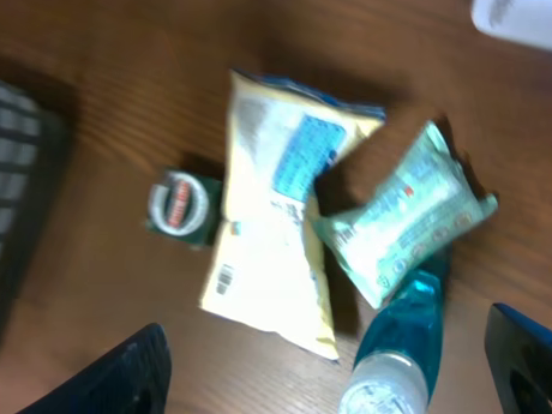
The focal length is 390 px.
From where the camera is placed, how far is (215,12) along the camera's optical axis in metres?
0.388

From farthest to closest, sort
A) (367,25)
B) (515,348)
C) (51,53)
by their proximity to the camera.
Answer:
(51,53), (367,25), (515,348)

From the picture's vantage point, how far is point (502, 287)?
0.889 feet

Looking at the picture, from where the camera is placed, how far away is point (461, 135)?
289 mm

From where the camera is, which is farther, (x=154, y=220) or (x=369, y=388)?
(x=154, y=220)

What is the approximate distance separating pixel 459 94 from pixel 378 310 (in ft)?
0.598

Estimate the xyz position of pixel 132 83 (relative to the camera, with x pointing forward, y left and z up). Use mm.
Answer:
(422, 149, 129)

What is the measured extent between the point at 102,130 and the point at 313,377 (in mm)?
330

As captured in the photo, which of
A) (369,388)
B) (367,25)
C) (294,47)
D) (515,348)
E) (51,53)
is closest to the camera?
(515,348)

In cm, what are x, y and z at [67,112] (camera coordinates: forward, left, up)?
(45.5, 23.0, 10.6)

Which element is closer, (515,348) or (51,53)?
(515,348)

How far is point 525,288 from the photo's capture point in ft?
0.869

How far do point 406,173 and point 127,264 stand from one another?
0.289 metres

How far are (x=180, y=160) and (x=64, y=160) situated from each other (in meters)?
0.152

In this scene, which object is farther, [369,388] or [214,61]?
[214,61]

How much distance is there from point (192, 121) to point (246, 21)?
109mm

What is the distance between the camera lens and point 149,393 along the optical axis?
0.083m

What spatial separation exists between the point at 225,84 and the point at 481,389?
338 mm

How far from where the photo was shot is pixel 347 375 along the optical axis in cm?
31.3

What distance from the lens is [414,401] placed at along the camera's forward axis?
140mm

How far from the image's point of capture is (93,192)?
432mm

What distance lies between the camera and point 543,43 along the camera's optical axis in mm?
263

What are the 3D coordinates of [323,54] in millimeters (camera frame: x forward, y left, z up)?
(339, -42, 134)
